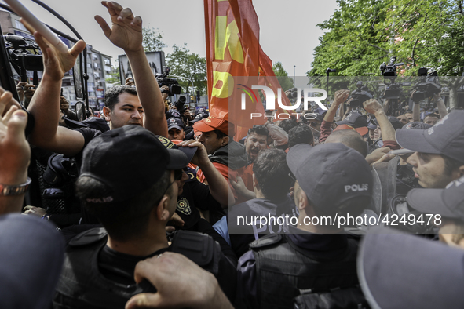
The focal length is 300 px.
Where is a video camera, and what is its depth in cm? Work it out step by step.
Position in the image: (391, 78)
Edges: (390, 58), (392, 98)
Span in the image = √((392 − 390)² + (98 − 58)²) = 40 px
Physical span ≈ 38.0 cm
Depth = focal length × physical span ÷ span in the image = 300 × 38.0 ÷ 40 = 285.0 cm
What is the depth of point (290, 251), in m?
1.476
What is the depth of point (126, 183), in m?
1.265
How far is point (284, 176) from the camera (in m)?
2.015
